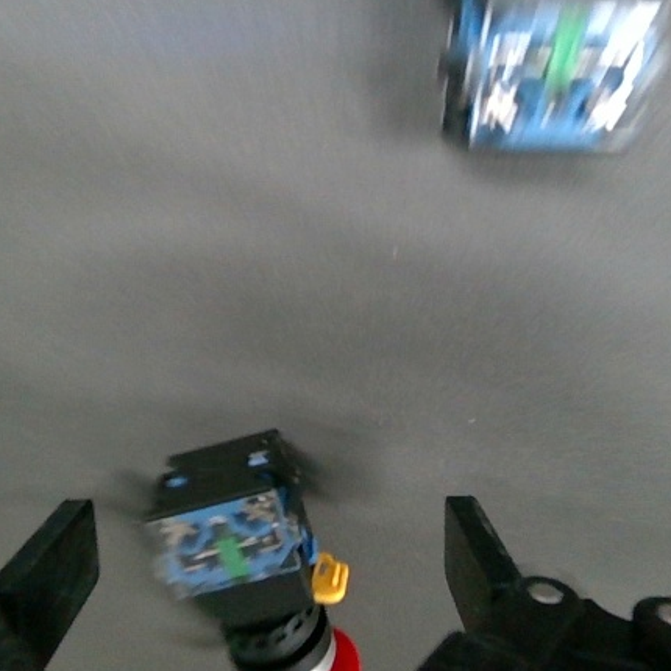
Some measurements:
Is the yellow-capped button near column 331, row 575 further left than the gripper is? No
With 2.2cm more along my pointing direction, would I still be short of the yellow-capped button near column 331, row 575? No
